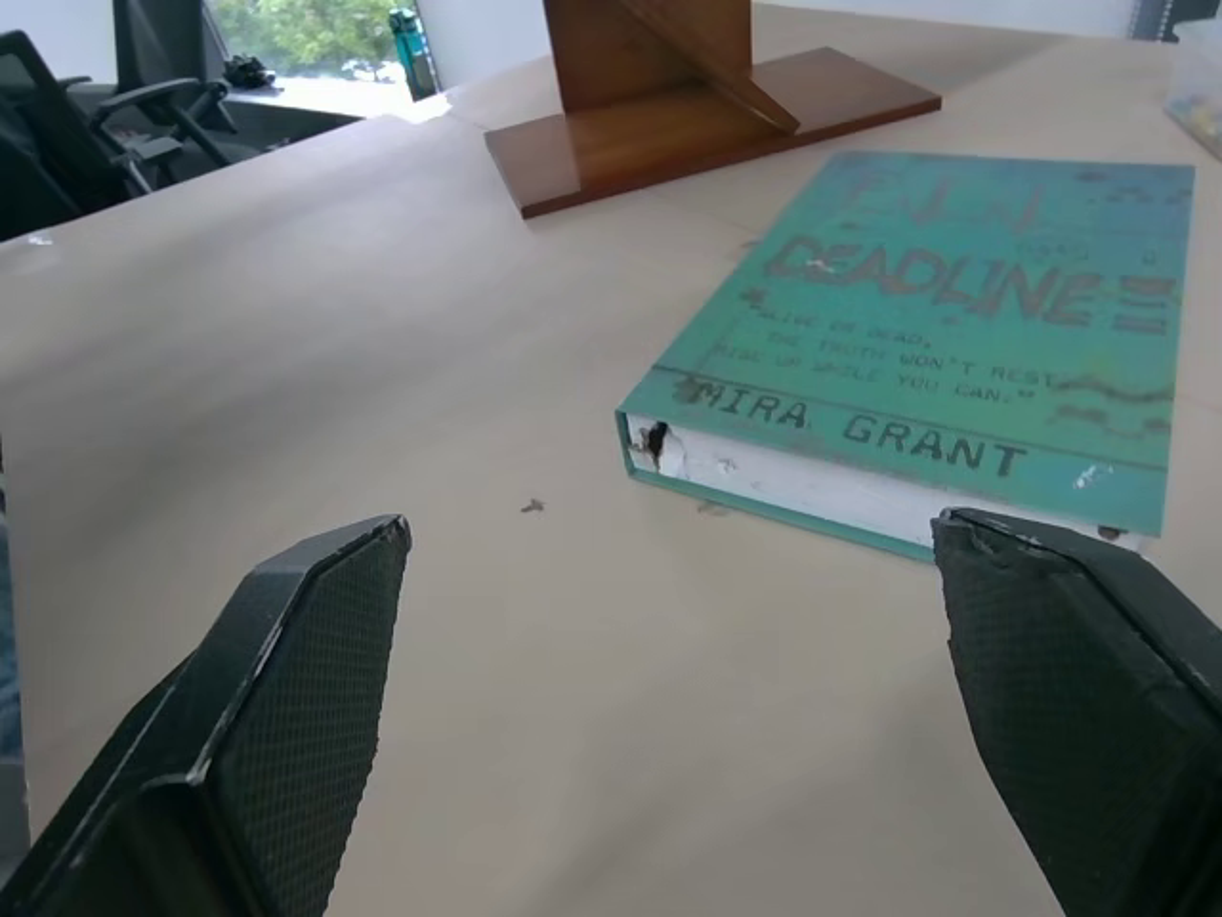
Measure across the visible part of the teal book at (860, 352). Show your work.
True span ≈ 16.8 cm
Edge pixels: (670, 344), (1176, 367)
Span in the image = √((1176 - 670)² + (367 - 344)²) = 507 px
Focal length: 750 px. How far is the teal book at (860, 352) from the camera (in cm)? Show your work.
Distance from the camera = focal length · true span / span in the image = 750 · 16.8 / 507 = 24.9 cm
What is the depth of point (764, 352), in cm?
27.8
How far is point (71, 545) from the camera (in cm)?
31.2
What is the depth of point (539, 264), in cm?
42.9
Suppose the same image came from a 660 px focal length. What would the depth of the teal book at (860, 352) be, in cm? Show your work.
Distance from the camera = focal length · true span / span in the image = 660 · 16.8 / 507 = 21.9 cm
